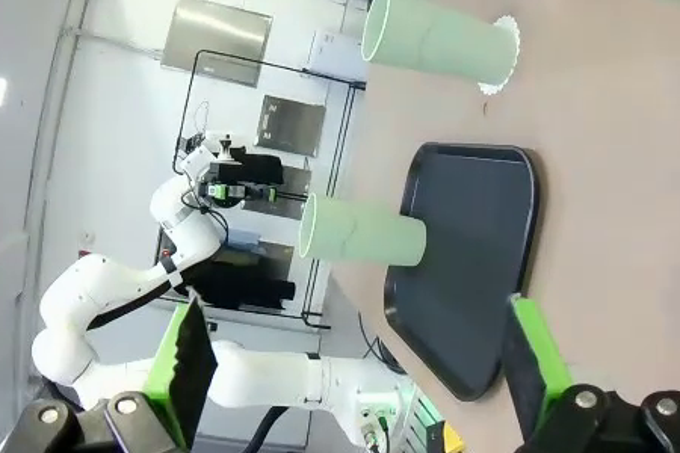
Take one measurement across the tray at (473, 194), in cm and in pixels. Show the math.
Real size ≈ 26.4 cm
Edges: (437, 374), (484, 147)
Size in the image = √((484 - 437)² + (374 - 147)²) = 232 px
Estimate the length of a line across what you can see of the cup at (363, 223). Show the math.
Real size ≈ 7.3 cm
Edges: (360, 259), (365, 203)
Size in the image = √((365 - 360)² + (259 - 203)²) = 56 px
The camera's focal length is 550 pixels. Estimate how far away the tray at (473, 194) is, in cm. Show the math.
Depth = focal length × real size / size in the image = 550 × 26.4 / 232 = 62.6 cm
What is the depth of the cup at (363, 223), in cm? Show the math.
Depth = focal length × real size / size in the image = 550 × 7.3 / 56 = 71.7 cm
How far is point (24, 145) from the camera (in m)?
3.628
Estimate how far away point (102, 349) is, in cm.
414.4
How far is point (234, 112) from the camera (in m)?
4.251
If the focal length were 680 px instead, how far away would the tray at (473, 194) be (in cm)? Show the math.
Depth = focal length × real size / size in the image = 680 × 26.4 / 232 = 77.4 cm
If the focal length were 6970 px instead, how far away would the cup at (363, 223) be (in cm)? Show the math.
Depth = focal length × real size / size in the image = 6970 × 7.3 / 56 = 908.6 cm
